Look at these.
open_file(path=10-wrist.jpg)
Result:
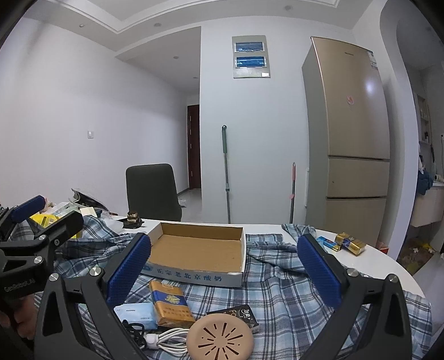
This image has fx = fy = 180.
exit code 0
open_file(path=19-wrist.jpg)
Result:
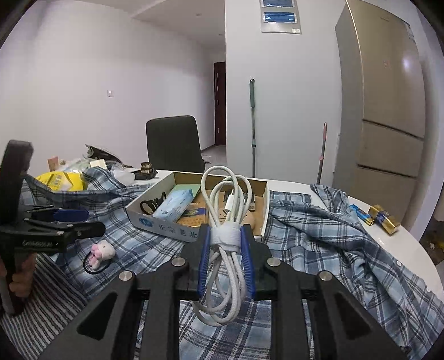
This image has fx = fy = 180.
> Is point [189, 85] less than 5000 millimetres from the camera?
Yes.
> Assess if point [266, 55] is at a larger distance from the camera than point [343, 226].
Yes.
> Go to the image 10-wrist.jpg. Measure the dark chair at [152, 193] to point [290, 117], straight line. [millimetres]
1249 millimetres
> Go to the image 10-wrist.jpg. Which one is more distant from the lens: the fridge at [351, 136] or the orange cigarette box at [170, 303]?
the fridge
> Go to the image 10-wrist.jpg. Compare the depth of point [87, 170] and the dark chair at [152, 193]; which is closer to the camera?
Should be the dark chair at [152, 193].
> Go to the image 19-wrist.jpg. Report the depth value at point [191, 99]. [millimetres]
It's about 3101 millimetres away.
